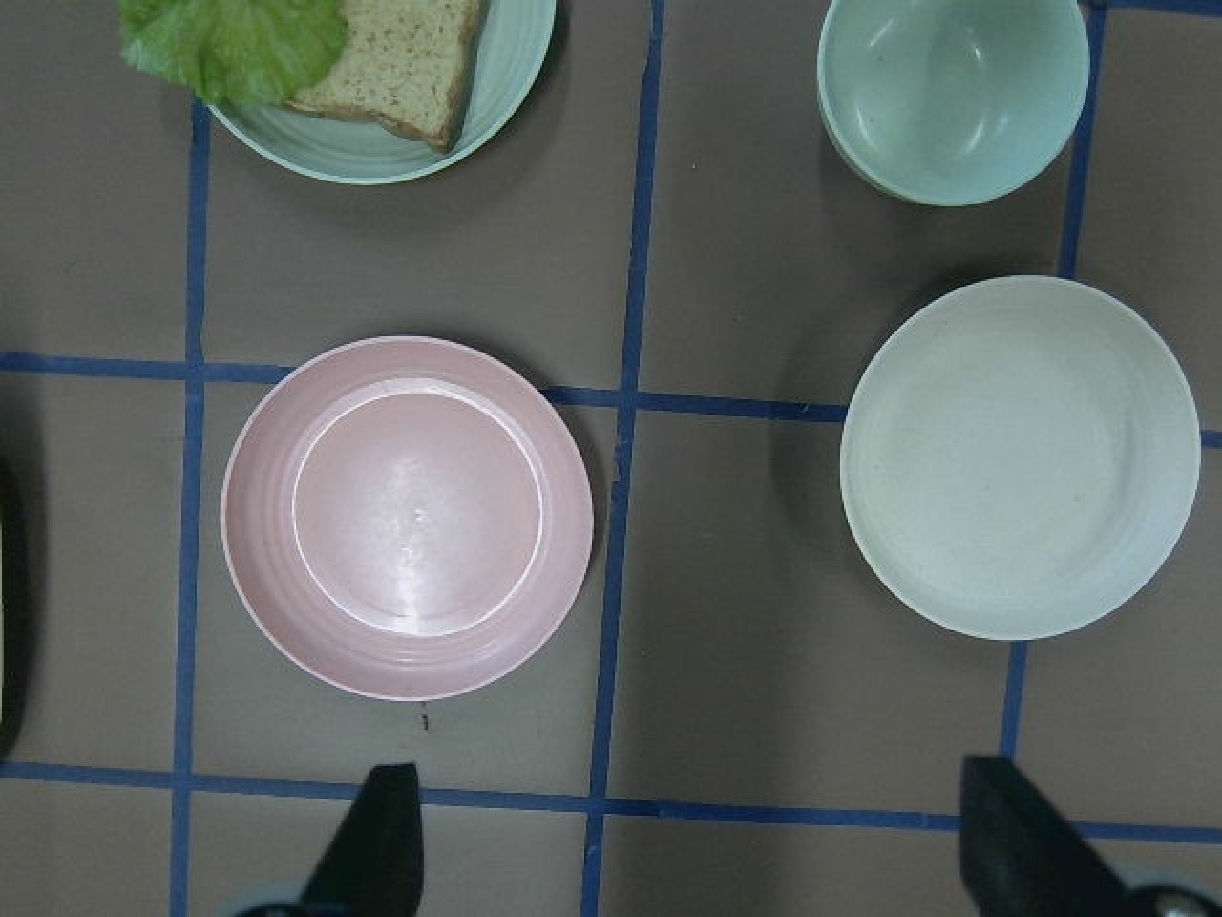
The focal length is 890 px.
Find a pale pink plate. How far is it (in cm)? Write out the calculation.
Location: (409, 520)
Edges: (222, 518), (590, 518)
Span in the image = 590 - 222 = 368 px
Real span ≈ 20.4 cm
Distance = focal length · real span / span in the image = 890 · 20.4 / 368 = 49.3 cm
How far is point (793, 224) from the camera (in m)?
0.499
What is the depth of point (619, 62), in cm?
48.8
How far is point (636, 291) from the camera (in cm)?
50.1
